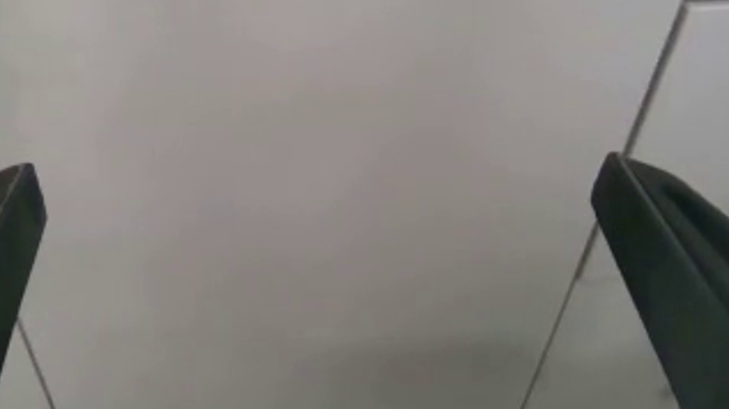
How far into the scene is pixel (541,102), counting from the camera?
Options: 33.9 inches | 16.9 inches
16.9 inches
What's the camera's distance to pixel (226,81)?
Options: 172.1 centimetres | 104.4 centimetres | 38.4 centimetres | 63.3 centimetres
38.4 centimetres
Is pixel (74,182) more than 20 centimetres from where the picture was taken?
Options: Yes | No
Yes
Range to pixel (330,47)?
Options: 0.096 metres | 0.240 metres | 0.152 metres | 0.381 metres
0.381 metres
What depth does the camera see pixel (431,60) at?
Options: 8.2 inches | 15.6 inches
15.6 inches
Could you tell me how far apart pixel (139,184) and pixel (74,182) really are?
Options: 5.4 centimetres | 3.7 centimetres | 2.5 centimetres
3.7 centimetres
